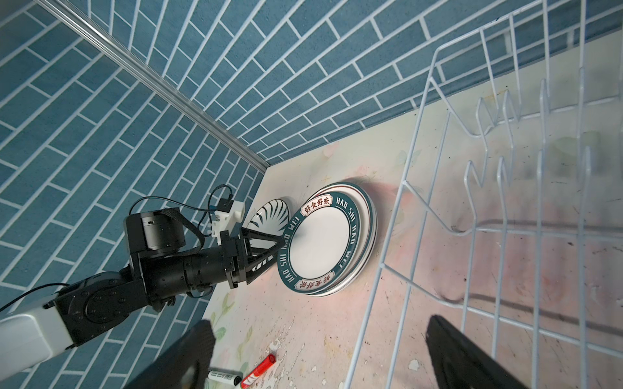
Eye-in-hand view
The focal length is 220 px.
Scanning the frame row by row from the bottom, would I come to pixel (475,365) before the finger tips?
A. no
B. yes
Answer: B
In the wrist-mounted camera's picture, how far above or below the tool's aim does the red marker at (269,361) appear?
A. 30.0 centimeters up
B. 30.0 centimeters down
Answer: B
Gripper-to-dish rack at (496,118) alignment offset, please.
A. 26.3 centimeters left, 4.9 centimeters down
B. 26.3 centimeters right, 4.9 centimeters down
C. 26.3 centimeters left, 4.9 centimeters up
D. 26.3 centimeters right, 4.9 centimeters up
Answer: D
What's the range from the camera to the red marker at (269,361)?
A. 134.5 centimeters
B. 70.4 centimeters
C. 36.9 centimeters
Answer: C
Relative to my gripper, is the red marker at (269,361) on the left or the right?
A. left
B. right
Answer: A
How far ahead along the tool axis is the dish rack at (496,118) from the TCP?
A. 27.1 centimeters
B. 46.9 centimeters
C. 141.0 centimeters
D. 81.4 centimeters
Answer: A
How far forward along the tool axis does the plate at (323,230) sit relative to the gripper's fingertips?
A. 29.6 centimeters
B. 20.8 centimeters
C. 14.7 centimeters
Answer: A
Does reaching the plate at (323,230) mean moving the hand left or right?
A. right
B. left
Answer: A
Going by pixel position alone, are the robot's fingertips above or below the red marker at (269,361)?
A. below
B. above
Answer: B
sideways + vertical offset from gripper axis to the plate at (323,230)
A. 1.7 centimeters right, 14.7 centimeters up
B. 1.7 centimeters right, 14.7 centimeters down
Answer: B
